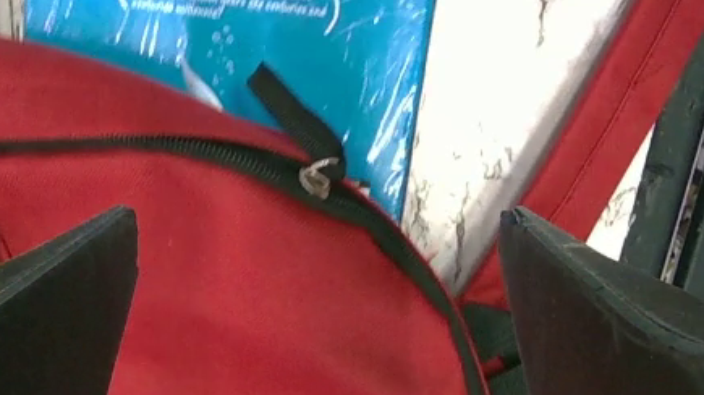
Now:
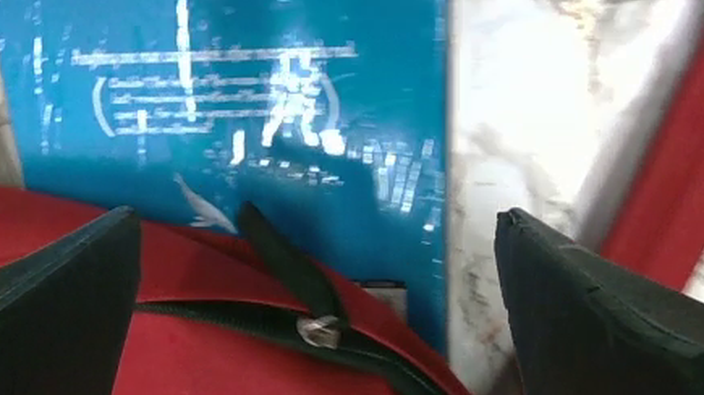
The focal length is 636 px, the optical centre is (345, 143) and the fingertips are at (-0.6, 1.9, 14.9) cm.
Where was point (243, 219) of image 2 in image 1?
[255, 79]
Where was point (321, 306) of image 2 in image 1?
[322, 149]
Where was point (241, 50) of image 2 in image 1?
out of view
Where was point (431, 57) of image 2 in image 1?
out of view
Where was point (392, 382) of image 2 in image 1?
[373, 234]
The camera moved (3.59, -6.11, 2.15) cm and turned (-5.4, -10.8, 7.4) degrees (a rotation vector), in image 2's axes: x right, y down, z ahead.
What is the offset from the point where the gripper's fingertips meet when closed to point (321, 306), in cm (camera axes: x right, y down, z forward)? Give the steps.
Match in image 1: (322, 149)
Lens distortion: small
Without the rotation = (322, 149) rotated by (5.4, 10.8, -7.4) degrees = (440, 84)
Parallax in y = 84 - 306 = -222 px
Pixels from centre = 84 - 143 = -59 px
Depth = (focal length * move down - pixels from centre * move ahead) / parallax = (636 * (-6.11) - (-59) * 2.15) / (-222) = (-3885.96 - (-126.85)) / (-222) = -3759.11 / (-222) = 16.9 cm
Right of the camera = (x - centre x) * depth / focal length = (321 - 345) * 16.9 / 636 = -0.6 cm
Down from the camera = (y - centre y) * depth / focal length = (306 - 143) * 16.9 / 636 = 4.3 cm
From the fingertips = (right, down, depth) - fingertips = (-0.6, 4.3, 16.9) - (-0.6, 1.9, 14.9) = (0.0, 2.4, 2.0) cm
If I closed now, would that point be between the fingertips? no
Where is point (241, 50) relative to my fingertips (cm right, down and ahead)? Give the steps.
Match in image 1: out of view, so can't triangulate
Estimated depth ≈ 20.2 cm
Right of the camera = (x - centre x) * depth / focal length = (241 - 345) * 20.2 / 636 = -3.3 cm
Down from the camera = (y - centre y) * depth / focal length = (50 - 143) * 20.2 / 636 = -3.0 cm
From the fingertips = (right, down, depth) - fingertips = (-3.3, -3.0, 20.2) - (-0.6, 1.9, 14.9) = (-2.7, -4.9, 5.3) cm
If I closed now, would that point be between the fingertips? no
